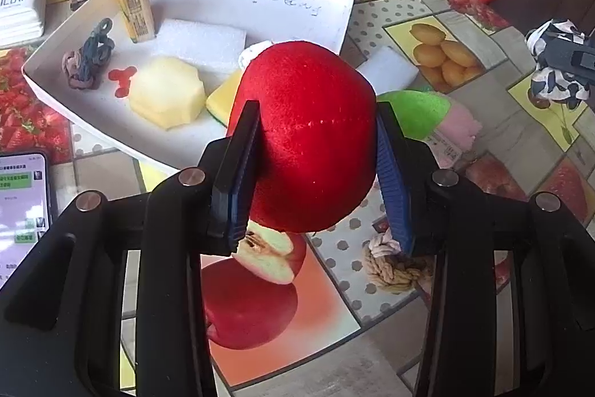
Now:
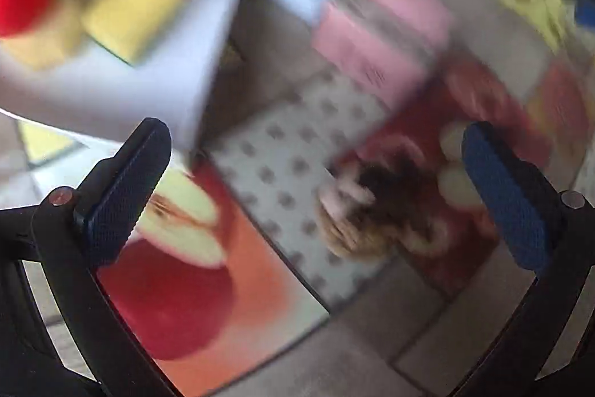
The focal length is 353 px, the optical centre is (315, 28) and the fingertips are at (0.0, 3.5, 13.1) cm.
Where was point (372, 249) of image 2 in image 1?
[401, 284]
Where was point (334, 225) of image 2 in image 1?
[376, 263]
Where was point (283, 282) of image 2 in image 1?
[332, 302]
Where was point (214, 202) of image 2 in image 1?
[291, 240]
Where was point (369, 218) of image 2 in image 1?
[400, 262]
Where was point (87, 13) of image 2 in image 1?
[208, 92]
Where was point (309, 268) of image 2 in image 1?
[352, 294]
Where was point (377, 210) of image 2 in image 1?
[406, 258]
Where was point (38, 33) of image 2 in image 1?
[163, 98]
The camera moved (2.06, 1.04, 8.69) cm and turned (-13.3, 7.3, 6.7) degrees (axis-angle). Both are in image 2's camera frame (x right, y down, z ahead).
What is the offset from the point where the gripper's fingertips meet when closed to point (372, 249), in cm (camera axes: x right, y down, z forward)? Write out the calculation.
Same point in image 1: (401, 284)
Lens distortion: too large to triangulate
Depth by eye: about 15.2 cm
Right of the camera: about 2.9 cm
Down from the camera: about 11.2 cm
Offset = (right, down, depth) - fingertips = (2.9, 11.2, 15.2) - (0.0, 3.5, 13.1) = (2.9, 7.7, 2.1) cm
Between the fingers? no
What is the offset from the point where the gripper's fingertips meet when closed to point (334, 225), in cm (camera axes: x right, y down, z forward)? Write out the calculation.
Same point in image 1: (376, 263)
Lens distortion: too large to triangulate
Depth by eye: about 15.6 cm
Right of the camera: about 0.9 cm
Down from the camera: about 9.8 cm
Offset = (right, down, depth) - fingertips = (0.9, 9.8, 15.6) - (0.0, 3.5, 13.1) = (0.9, 6.3, 2.5) cm
Between the fingers? no
